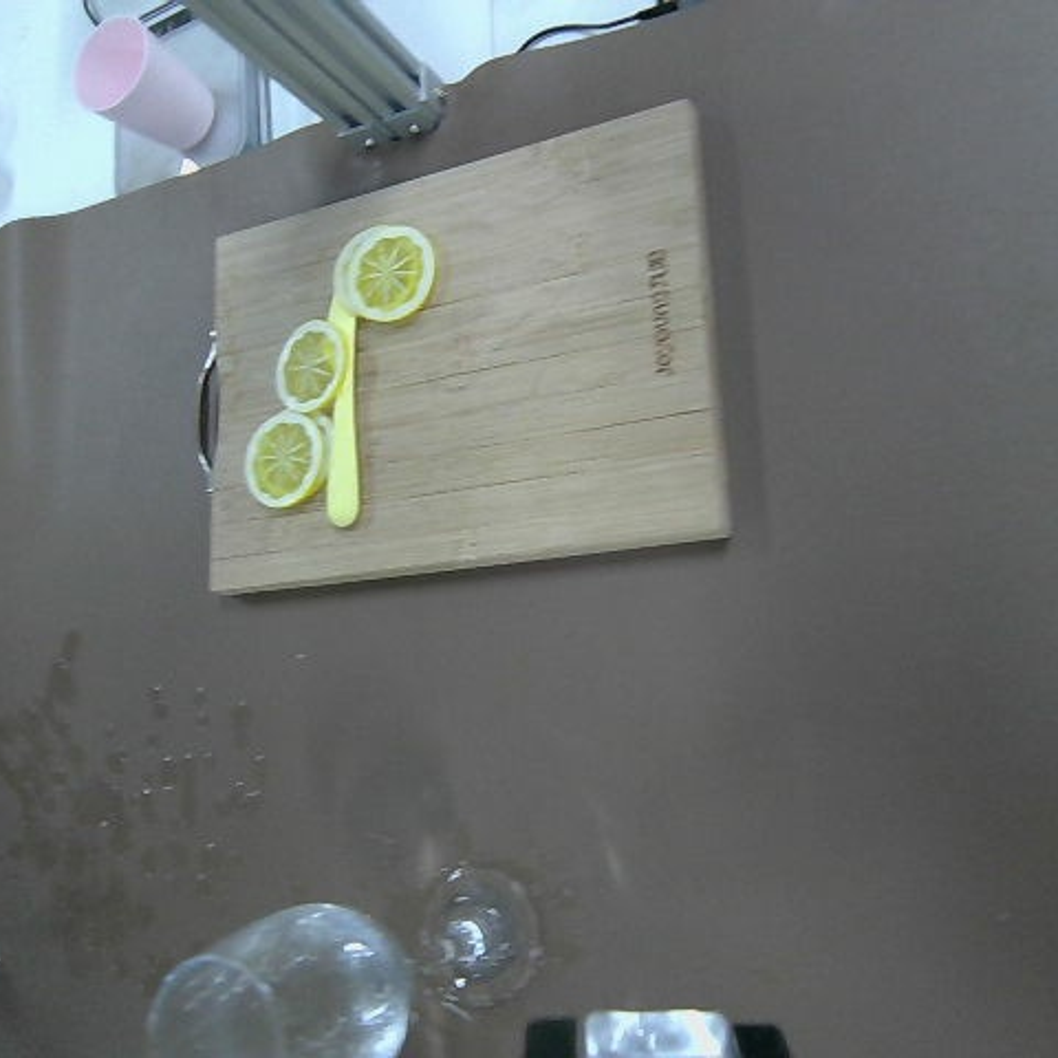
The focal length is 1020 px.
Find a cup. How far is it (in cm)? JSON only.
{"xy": [131, 78], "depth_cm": 73.6}
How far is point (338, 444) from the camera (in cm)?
59.6
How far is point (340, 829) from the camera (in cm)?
58.3
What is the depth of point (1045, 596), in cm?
44.9
